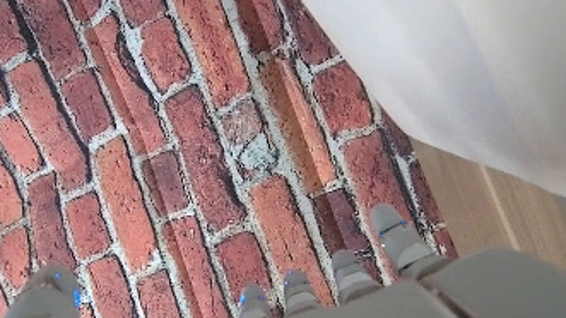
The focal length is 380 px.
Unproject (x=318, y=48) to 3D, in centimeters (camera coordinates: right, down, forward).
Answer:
(4.5, -13.1, 53.9)

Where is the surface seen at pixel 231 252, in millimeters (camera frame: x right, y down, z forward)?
(-73, 121, 516)

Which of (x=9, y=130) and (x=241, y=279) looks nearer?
(x=241, y=279)

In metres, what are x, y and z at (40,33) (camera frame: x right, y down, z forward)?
(-0.358, -0.167, 0.558)

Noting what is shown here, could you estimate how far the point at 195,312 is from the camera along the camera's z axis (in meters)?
0.512

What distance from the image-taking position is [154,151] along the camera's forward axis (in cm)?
55.2

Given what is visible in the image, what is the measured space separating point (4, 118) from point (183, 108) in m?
0.289

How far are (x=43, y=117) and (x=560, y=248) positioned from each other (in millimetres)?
638

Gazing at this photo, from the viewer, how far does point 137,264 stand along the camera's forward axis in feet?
1.738

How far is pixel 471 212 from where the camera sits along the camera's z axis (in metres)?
0.411

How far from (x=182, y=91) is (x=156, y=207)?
158 millimetres

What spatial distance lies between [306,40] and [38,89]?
0.401 meters

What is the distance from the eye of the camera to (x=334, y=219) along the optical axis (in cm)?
52.1

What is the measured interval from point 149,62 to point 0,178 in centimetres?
30.6

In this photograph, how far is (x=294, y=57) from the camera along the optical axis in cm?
54.3

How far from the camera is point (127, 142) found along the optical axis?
22.00 inches

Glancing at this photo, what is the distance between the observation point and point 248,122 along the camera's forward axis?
529mm

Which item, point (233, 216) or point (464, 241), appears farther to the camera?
point (233, 216)

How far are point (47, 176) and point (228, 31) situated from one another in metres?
0.348

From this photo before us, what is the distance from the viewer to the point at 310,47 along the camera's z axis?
1.772 feet
